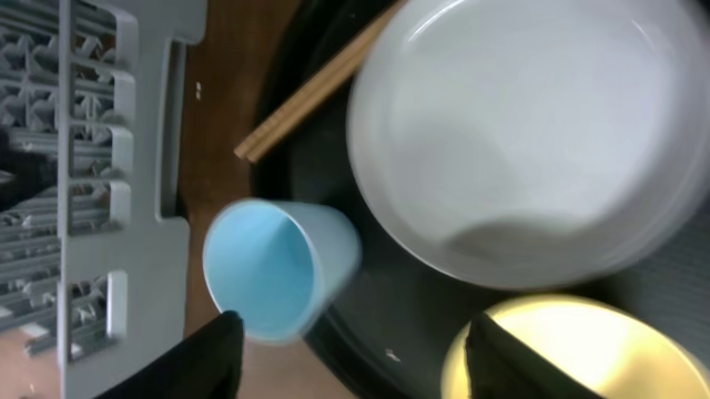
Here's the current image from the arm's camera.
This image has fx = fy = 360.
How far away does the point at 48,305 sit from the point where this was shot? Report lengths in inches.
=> Maybe 15.1 inches.
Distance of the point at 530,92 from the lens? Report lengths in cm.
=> I'd say 21.0 centimetres.
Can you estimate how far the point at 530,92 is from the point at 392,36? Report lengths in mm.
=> Approximately 90 millimetres.
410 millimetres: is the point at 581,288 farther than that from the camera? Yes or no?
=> no
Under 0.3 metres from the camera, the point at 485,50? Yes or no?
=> yes
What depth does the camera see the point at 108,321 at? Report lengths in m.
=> The depth is 0.283 metres.
